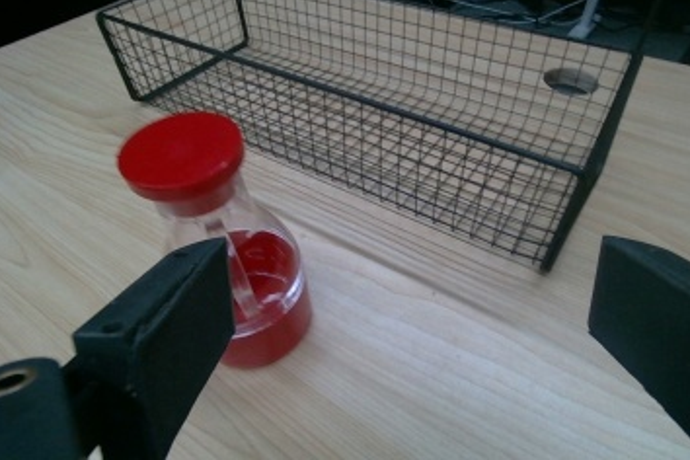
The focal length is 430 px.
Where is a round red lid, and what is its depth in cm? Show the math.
Pixel: (182, 154)
Opposite edges: (124, 178), (241, 134)
Size in pixels = √((241 − 124)² + (178 − 134)²) = 125 px
True size ≈ 4.1 cm
Depth = focal length × true size / size in pixels = 430 × 4.1 / 125 = 14.1 cm
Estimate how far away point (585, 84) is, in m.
0.390
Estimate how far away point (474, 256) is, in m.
0.261
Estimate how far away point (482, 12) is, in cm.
193.8
